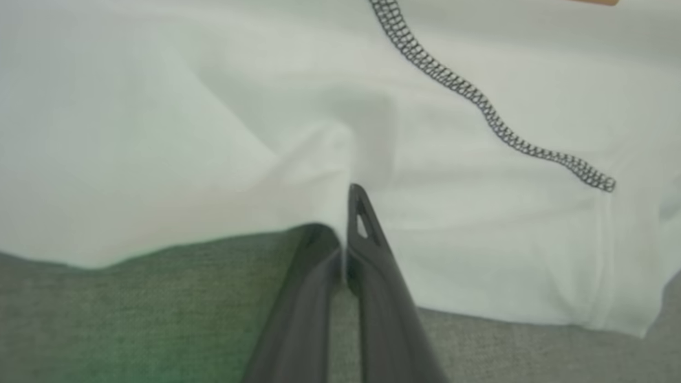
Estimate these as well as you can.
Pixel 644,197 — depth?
142mm
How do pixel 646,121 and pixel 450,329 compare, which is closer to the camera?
pixel 450,329
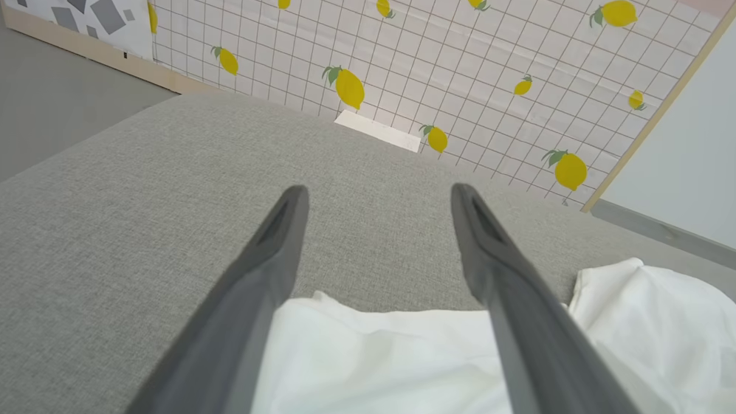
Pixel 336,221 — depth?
292mm
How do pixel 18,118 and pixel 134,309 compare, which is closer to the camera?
pixel 134,309
